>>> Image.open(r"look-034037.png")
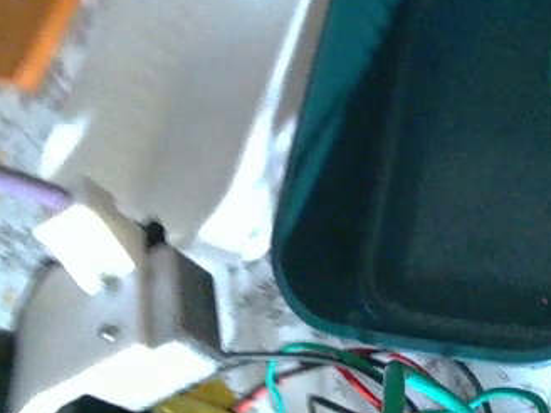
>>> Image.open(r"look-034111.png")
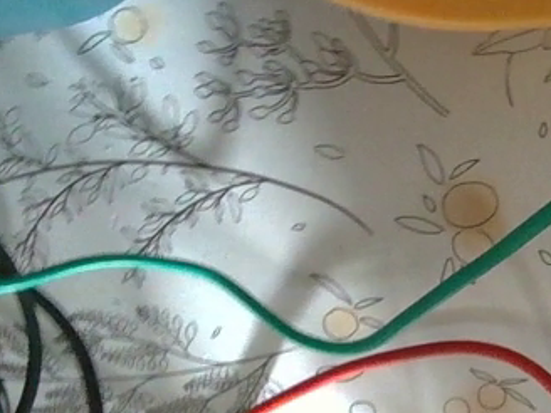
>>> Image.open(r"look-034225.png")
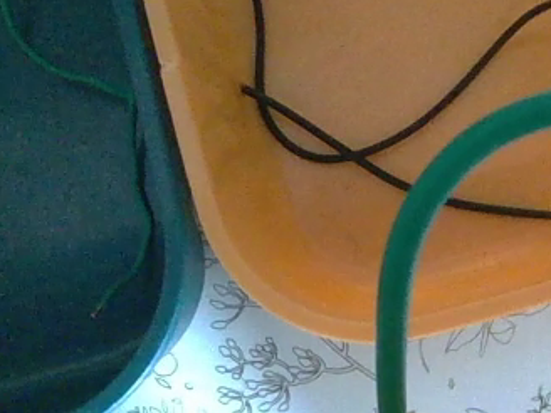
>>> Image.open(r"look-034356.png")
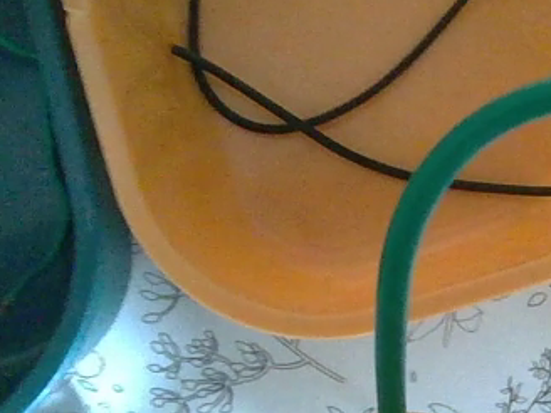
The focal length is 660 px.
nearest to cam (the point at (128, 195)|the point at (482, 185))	The point at (128, 195)
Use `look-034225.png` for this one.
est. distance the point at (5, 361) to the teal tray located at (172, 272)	11 centimetres
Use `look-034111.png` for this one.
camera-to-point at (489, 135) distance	15 centimetres
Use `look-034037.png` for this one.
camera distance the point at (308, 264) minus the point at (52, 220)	9 centimetres
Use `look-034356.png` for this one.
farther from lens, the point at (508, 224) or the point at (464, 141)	The point at (508, 224)
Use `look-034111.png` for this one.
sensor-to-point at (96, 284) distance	18 centimetres
